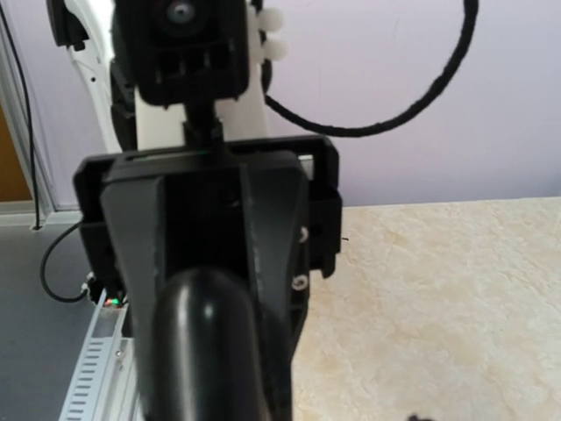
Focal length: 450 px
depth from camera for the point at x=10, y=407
0.447 m
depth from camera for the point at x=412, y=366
0.490 m
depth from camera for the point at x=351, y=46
0.658 m
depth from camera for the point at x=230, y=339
0.085 m
